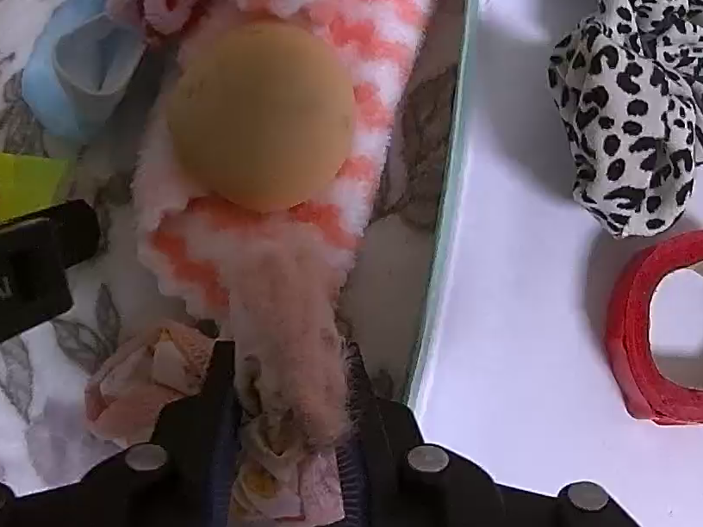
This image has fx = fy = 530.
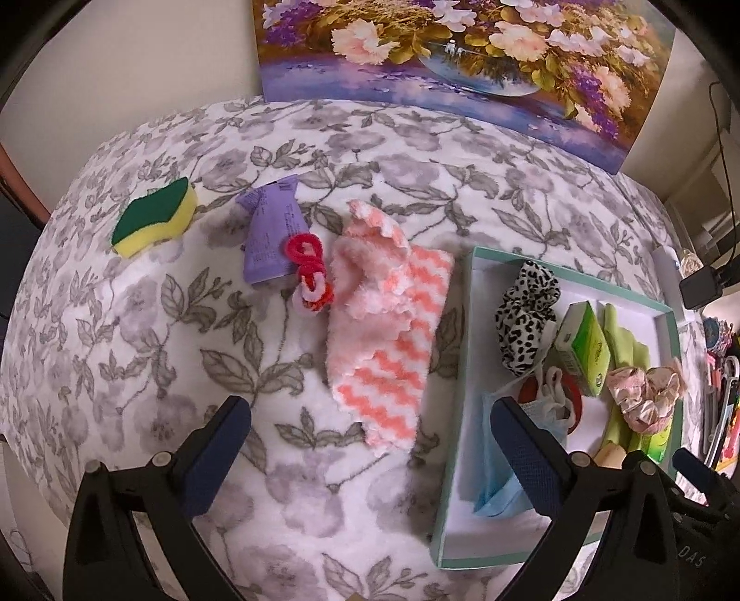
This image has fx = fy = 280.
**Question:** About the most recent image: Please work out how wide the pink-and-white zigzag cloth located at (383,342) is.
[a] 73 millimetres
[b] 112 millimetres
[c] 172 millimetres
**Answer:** a

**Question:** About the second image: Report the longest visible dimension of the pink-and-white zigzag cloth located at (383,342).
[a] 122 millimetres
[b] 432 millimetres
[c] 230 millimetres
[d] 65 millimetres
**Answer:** a

